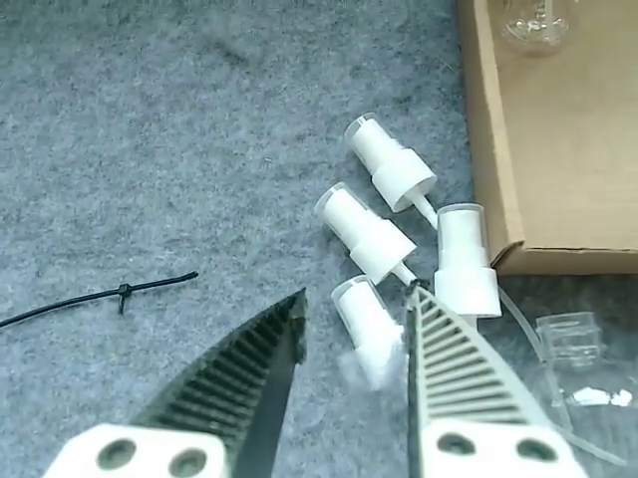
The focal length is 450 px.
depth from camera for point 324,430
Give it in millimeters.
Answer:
175 mm.
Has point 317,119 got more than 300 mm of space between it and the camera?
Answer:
No.
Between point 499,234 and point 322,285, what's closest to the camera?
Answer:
Point 499,234.
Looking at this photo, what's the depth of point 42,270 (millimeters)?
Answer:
214 mm.
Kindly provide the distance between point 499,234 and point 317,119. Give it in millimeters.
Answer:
105 mm.
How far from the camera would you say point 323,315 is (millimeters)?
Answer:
188 mm.
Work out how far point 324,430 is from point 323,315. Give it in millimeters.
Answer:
44 mm.
